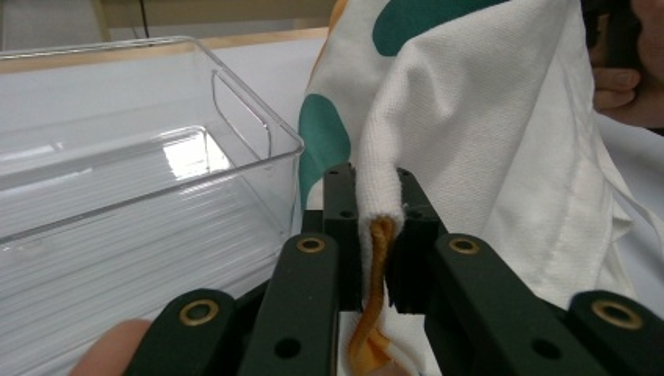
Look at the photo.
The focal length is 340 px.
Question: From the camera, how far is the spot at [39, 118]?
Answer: approximately 10.2 inches

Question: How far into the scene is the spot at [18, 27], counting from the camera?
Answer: approximately 76.4 inches

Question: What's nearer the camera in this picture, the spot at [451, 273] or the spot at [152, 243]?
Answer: the spot at [451, 273]

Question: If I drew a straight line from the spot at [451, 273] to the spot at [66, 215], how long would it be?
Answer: approximately 9.5 inches

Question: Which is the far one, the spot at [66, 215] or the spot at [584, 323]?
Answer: the spot at [66, 215]

